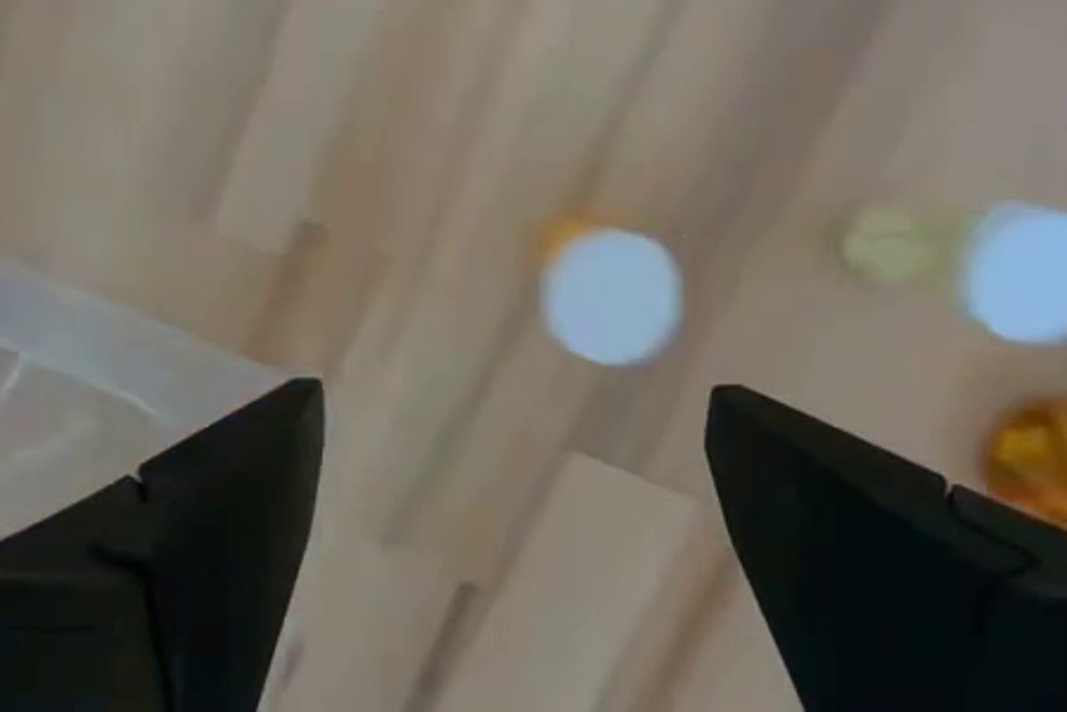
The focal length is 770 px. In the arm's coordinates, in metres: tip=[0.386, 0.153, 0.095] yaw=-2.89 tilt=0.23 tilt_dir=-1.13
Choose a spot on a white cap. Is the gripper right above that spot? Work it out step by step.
White cap: at (610, 293)
Going straight down, the gripper lands at: (516, 317)
Offset right in the picture ≈ 0.017 m
Offset up in the picture ≈ 0.014 m
Picture right, in the arm's axes = (cos(yaw), sin(yaw)) = (cos(-2.89), sin(-2.89)) = (-0.969, -0.249)
Picture up, in the arm's axes = (-sin(yaw), cos(yaw)) = (0.249, -0.969)
Move = offset right · picture right + offset up · picture up = 0.017 · (-0.969, -0.249) + 0.014 · (0.249, -0.969) = (-0.013, -0.018) m
Target = tip + move = (0.386, 0.153) + (-0.013, -0.018) = (0.373, 0.135) m
Distance to move = √((-0.013)² + (-0.018)²) = 0.022 m
Lined up (within 0.02 m)? 0.022 ≥ 0.02, so no
